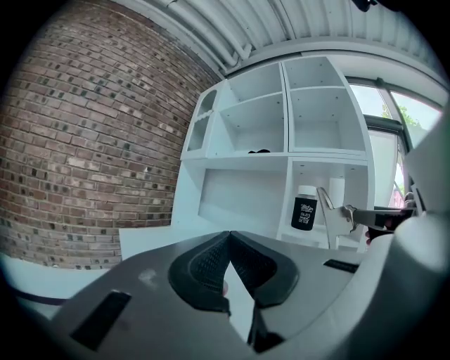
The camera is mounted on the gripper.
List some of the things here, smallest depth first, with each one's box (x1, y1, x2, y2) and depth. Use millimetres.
black object: [291, 197, 317, 231]; 304 mm
white shelf cabinet: [172, 56, 374, 248]; 672 mm

